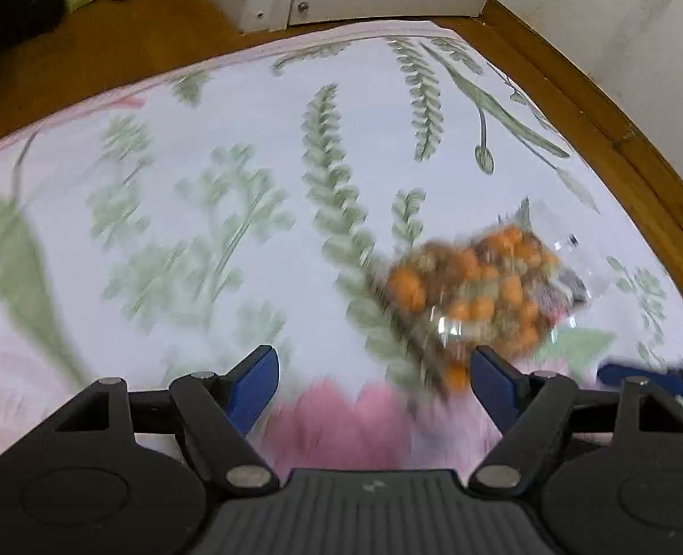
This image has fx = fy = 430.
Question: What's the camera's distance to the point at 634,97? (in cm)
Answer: 113.5 centimeters.

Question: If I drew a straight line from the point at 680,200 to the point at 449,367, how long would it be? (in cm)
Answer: Roughly 145.2 centimeters in a straight line.

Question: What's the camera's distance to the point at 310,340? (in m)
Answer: Roughly 0.253 meters from the viewpoint.

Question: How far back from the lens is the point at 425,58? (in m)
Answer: It's roughly 0.413 meters from the lens.

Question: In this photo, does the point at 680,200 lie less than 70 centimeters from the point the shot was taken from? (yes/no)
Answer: no

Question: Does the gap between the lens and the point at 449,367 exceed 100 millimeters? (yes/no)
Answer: yes

